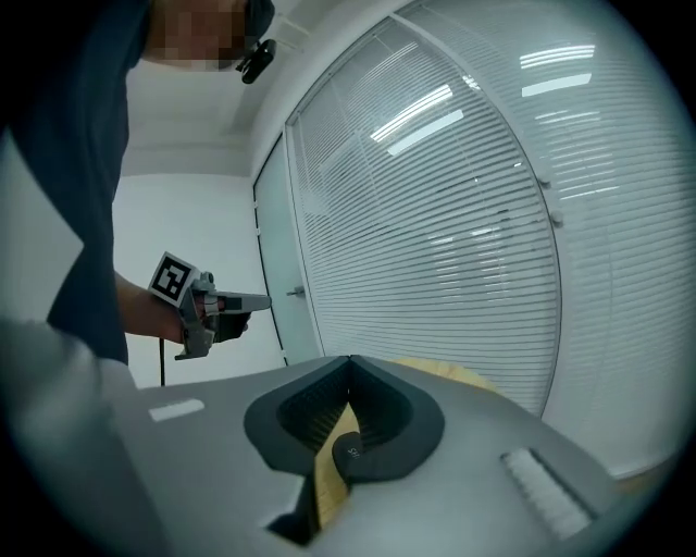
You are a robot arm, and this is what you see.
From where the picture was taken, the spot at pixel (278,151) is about 119 cm away.
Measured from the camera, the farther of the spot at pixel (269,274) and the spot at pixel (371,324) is the spot at pixel (269,274).
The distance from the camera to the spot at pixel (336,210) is 79 cm.
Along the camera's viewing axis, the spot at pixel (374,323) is 71 cm out.
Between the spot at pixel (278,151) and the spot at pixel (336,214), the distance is 106 cm.
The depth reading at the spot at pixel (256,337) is 170 cm.
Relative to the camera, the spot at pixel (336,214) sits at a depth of 79 cm.
